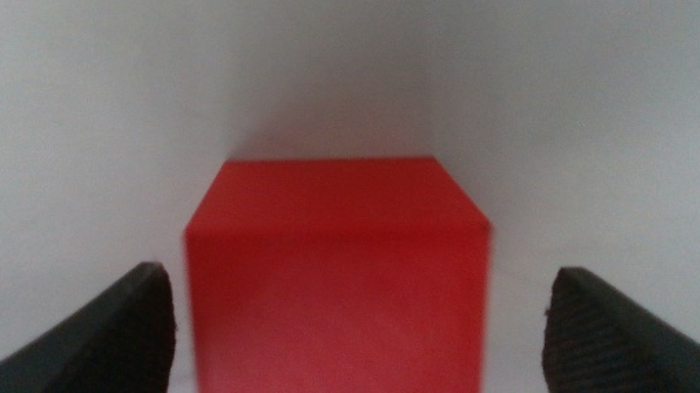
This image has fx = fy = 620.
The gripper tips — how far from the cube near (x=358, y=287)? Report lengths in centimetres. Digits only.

0.9

